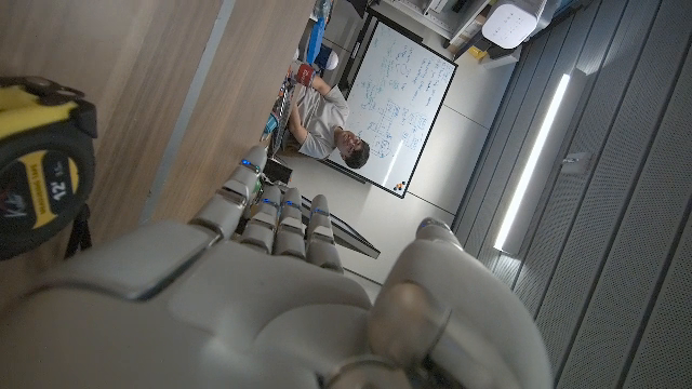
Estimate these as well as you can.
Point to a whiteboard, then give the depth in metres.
(406, 103), 1.9 m
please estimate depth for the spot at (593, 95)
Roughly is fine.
The camera is 1.5 m from the spot at (593, 95).
